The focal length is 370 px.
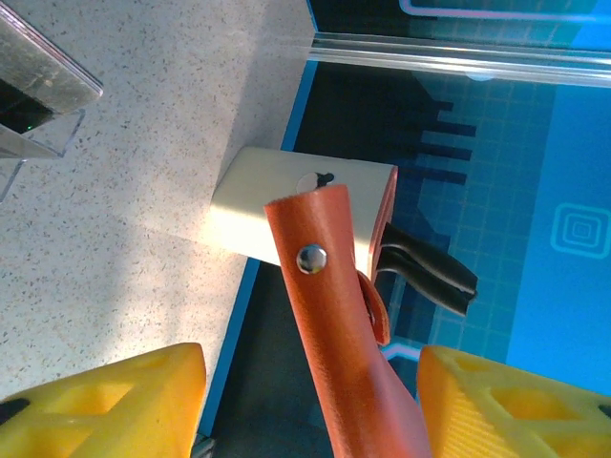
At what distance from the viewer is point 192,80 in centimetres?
36.8

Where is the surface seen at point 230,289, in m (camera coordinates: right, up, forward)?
(-0.112, -0.091, 0.556)

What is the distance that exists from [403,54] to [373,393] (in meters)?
0.681

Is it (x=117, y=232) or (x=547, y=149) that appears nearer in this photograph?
(x=117, y=232)

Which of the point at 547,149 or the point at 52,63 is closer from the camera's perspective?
the point at 52,63

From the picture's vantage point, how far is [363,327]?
0.088 meters

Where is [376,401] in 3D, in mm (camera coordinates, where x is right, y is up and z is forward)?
(17, -42, 90)

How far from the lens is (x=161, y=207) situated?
1.205 ft

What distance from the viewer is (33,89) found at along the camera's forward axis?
5.20 inches

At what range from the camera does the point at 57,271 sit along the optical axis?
0.892 feet

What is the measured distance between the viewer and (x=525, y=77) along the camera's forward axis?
61.7 cm

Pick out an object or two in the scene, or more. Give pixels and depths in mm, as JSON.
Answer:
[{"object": "round snap", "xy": [311, 258], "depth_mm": 80}]

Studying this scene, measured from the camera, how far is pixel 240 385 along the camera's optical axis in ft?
2.080

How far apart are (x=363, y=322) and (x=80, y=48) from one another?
0.274 meters

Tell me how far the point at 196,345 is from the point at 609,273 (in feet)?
2.105

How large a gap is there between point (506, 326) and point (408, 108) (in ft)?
1.308

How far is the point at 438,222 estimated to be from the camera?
0.609 m

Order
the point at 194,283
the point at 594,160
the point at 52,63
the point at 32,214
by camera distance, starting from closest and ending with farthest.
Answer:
the point at 52,63, the point at 32,214, the point at 194,283, the point at 594,160
